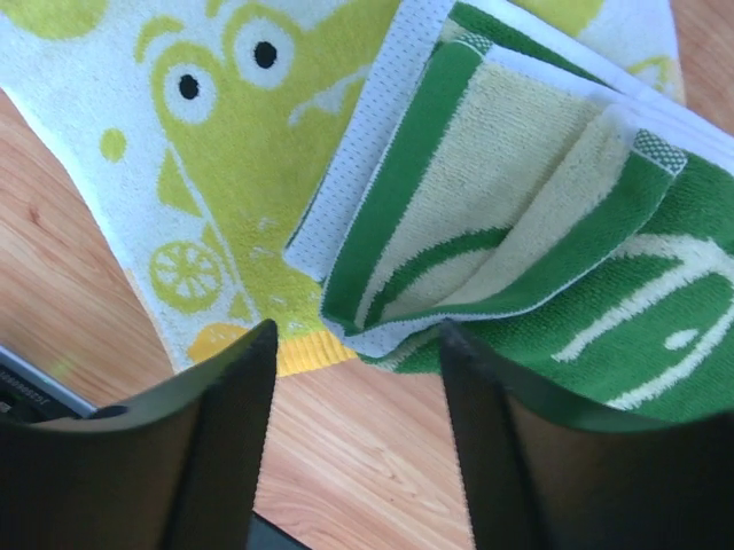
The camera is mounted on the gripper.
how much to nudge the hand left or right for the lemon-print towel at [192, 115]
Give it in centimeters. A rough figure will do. left: 7
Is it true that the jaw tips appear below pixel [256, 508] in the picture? no
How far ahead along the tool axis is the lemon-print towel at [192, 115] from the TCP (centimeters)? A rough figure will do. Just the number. 8
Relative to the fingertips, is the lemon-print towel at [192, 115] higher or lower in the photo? higher
